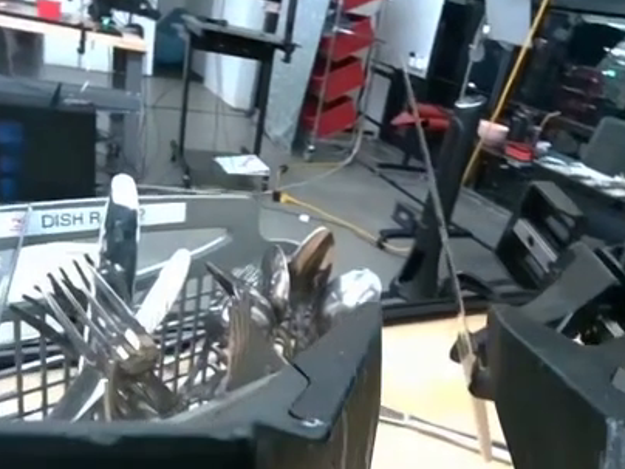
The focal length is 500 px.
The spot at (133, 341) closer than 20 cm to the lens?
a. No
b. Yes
a
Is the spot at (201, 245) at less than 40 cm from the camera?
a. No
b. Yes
b
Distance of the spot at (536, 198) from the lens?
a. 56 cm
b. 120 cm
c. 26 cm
c
